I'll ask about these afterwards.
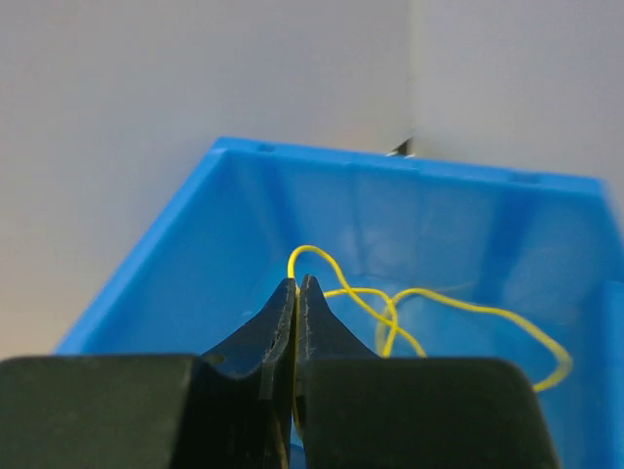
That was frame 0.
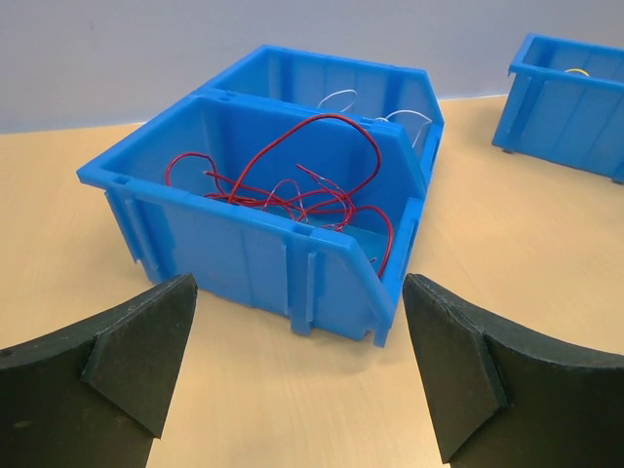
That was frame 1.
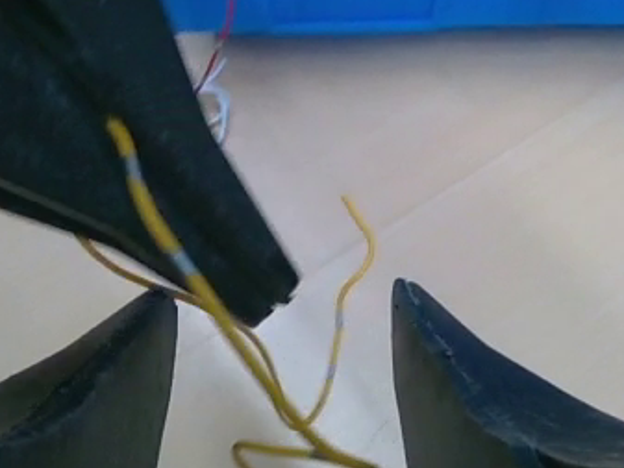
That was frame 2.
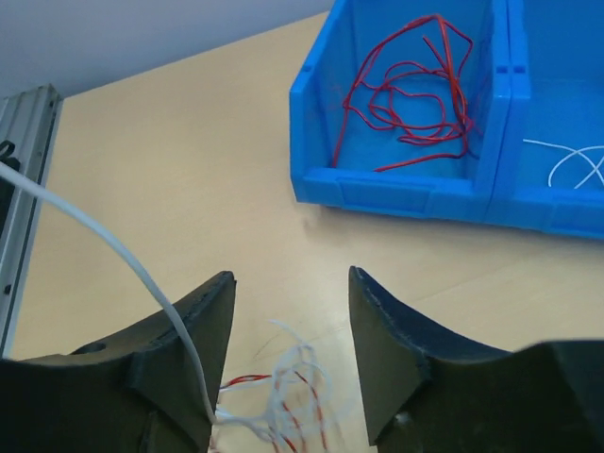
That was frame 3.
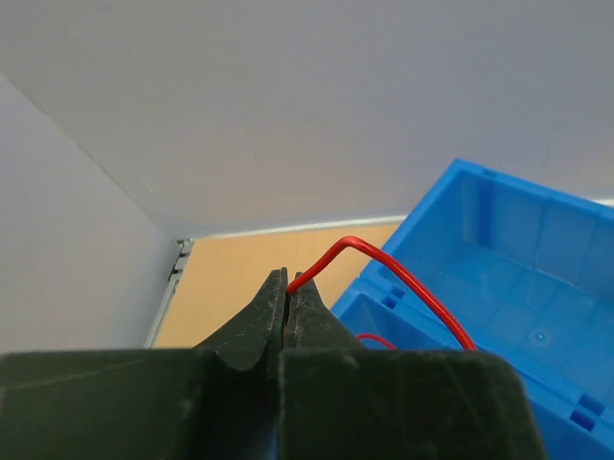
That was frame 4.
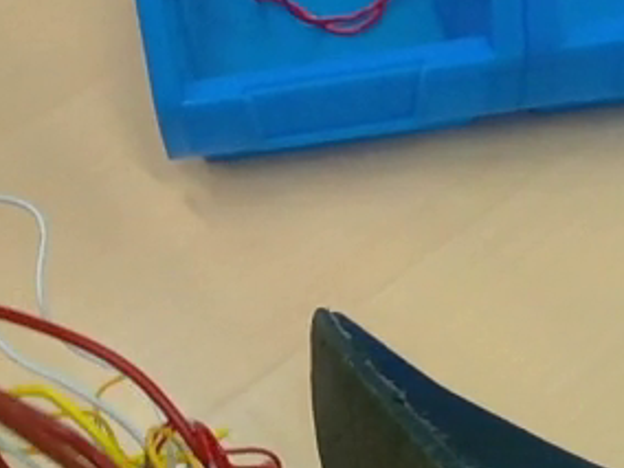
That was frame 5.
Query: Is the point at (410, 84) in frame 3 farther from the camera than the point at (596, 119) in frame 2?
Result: yes
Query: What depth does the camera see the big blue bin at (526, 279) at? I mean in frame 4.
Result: 37.8 cm
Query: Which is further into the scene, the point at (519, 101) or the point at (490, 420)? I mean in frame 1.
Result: the point at (519, 101)
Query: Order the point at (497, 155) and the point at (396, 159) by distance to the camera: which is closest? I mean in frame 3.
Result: the point at (497, 155)
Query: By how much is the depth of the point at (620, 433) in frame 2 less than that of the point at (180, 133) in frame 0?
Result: 14.9 cm
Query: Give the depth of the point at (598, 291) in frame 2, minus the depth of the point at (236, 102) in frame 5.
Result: -9.7 cm
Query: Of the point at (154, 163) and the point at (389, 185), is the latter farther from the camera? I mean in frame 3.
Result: no
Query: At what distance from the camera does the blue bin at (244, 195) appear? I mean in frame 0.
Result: 23.3 cm
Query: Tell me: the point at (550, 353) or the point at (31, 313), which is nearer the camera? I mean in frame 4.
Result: the point at (550, 353)
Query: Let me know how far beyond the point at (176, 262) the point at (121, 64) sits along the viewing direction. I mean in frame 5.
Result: 8.9 cm
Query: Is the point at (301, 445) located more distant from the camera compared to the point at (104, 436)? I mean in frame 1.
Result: yes
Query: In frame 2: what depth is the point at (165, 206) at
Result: 10.6 cm
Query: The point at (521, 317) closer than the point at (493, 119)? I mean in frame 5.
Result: yes
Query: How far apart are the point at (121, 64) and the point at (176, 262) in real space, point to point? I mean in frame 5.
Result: 14.5 cm
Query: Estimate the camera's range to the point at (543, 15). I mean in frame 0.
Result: 22.8 cm
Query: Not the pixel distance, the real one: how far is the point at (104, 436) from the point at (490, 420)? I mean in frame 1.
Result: 8.6 cm
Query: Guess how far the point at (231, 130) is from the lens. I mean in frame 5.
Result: 37.4 cm
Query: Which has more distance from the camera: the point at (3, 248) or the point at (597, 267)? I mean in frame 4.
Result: the point at (3, 248)
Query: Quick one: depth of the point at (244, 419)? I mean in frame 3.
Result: 25.1 cm
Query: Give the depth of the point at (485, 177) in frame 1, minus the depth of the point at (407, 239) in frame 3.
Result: 15.9 cm
